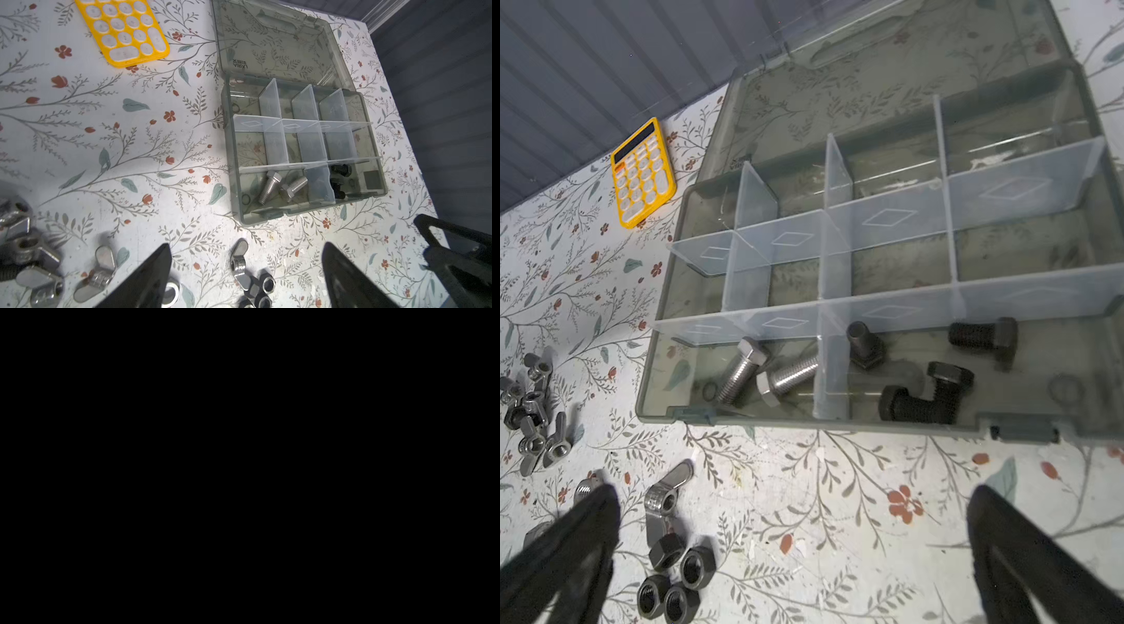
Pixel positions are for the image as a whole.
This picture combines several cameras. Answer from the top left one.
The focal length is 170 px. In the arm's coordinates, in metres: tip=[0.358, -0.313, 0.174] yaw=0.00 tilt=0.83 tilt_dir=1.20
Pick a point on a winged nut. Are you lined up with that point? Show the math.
Winged nut: pixel (240, 266)
Spot straight below the gripper: (201, 227)
Offset right in the image ≈ 0.052 m
Offset up in the image ≈ -0.045 m
Image right, in the arm's axes = (cos(yaw), sin(yaw)) = (cos(0.00), sin(0.00)) = (1.000, 0.000)
Image up, in the arm's axes = (-sin(yaw), cos(yaw)) = (0.000, 1.000)
Move = offset right × image right + offset up × image up = 0.052 × (1.000, 0.000) + (-0.045) × (0.000, 1.000) = (0.052, -0.045) m
New position = tip + move = (0.358, -0.313) + (0.052, -0.045) = (0.410, -0.358) m
Distance to move = √(0.052² + (-0.045)²) = 0.069 m
Lined up (within 0.02 m)? 0.069 ≥ 0.02, so no
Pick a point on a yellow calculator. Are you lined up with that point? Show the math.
Yellow calculator: pixel (125, 32)
Spot straight below the gripper: (201, 227)
Offset right in the image ≈ -0.124 m
Offset up in the image ≈ 0.242 m
Image right, in the arm's axes = (cos(yaw), sin(yaw)) = (cos(0.00), sin(0.00)) = (1.000, 0.000)
Image up, in the arm's axes = (-sin(yaw), cos(yaw)) = (0.000, 1.000)
Move = offset right × image right + offset up × image up = -0.124 × (1.000, 0.000) + 0.242 × (0.000, 1.000) = (-0.124, 0.242) m
New position = tip + move = (0.358, -0.313) + (-0.124, 0.242) = (0.234, -0.071) m
Distance to move = √((-0.124)² + 0.242²) = 0.272 m
Lined up (within 0.02 m)? 0.272 ≥ 0.02, so no
